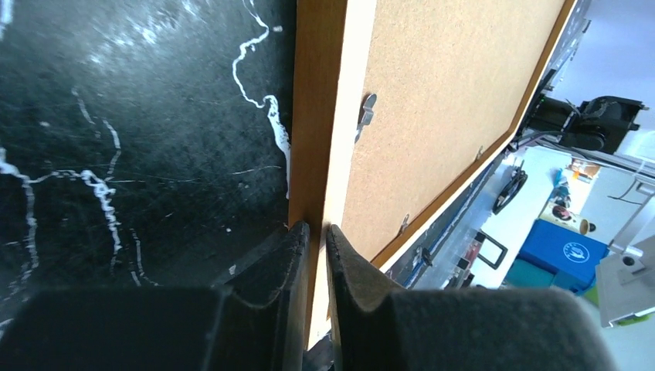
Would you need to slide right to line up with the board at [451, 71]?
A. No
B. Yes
B. Yes
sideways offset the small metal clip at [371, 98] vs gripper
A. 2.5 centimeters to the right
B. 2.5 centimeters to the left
A. 2.5 centimeters to the right
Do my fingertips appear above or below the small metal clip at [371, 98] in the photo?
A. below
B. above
A. below
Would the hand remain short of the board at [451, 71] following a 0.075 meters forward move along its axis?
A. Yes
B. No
A. Yes
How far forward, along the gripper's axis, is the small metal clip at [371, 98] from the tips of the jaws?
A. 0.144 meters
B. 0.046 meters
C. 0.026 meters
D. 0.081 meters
B. 0.046 meters
